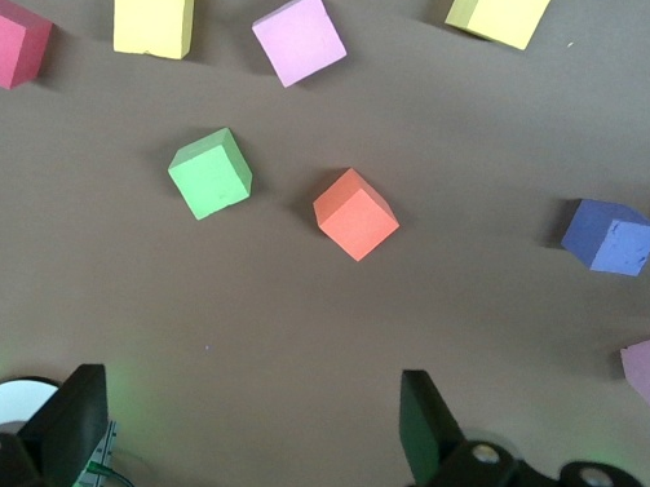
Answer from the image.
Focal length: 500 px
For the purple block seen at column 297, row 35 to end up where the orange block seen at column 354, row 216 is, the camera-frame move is 0.059 metres right, 0.159 metres down and 0.074 metres forward.
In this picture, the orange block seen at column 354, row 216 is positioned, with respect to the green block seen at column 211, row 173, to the right.
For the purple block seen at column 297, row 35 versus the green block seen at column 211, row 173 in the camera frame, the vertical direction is up.
